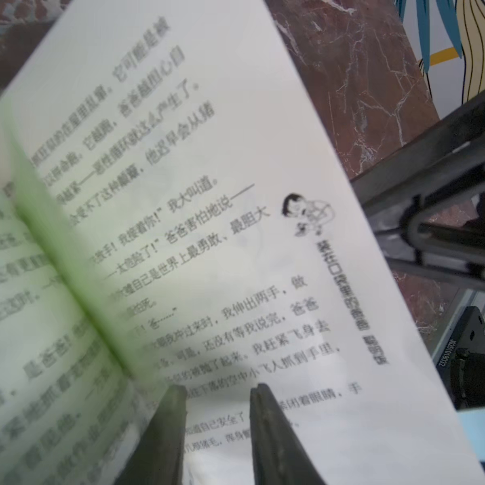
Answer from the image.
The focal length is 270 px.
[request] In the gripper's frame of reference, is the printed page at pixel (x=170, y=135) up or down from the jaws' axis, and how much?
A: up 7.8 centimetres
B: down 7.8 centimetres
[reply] A
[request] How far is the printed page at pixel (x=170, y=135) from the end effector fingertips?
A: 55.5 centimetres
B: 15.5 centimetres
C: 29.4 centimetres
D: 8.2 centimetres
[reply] D
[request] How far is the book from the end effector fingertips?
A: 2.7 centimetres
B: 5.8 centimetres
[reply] B
